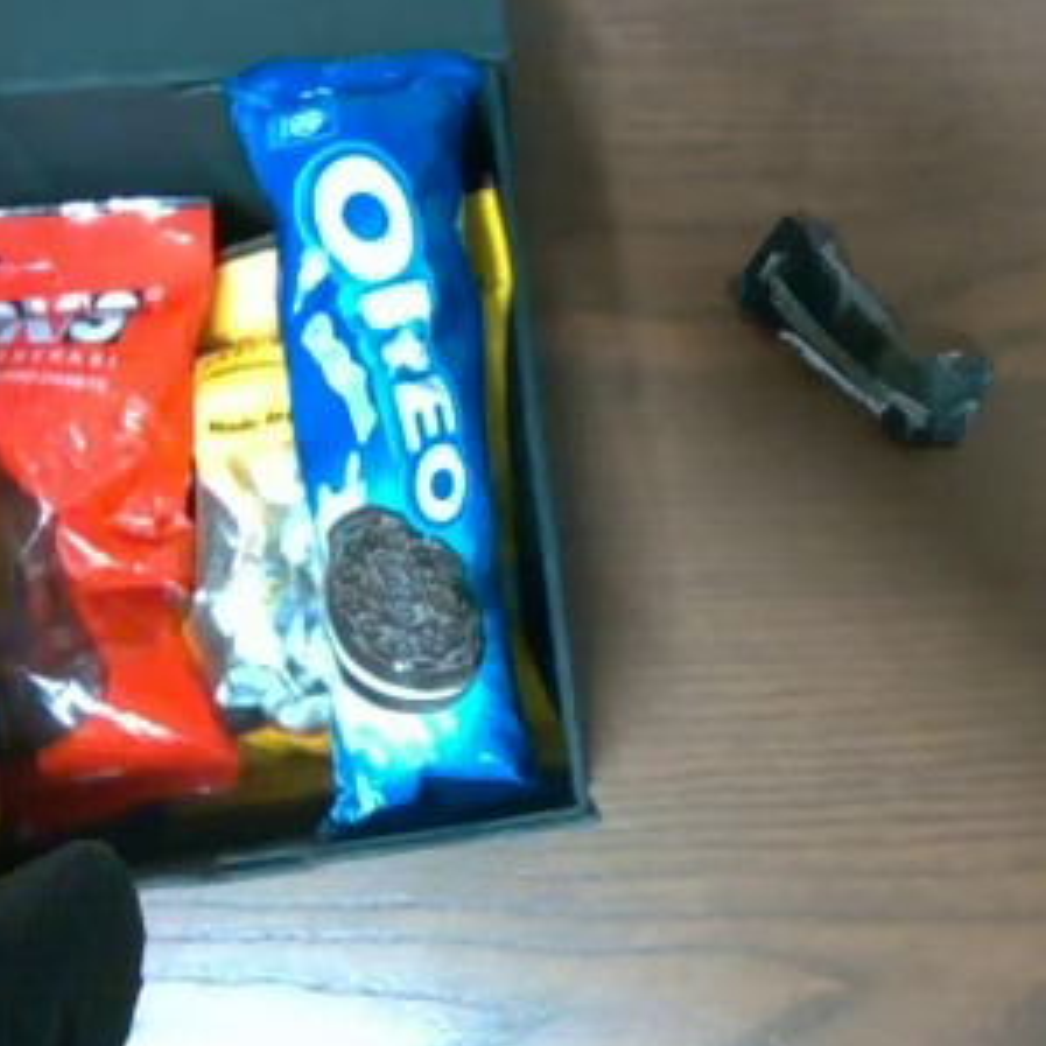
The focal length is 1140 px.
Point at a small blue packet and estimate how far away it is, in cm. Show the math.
Location: (348, 124)
Edges: (352, 62), (406, 809)
Size in pixels = √((406 − 352)² + (809 − 62)²) = 749 px
Real size ≈ 16.9 cm
Depth = focal length × real size ÷ size in pixels = 1140 × 16.9 ÷ 749 = 25.7 cm
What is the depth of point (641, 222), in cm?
35.7
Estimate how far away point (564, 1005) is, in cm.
31.0
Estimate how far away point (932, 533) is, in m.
0.348
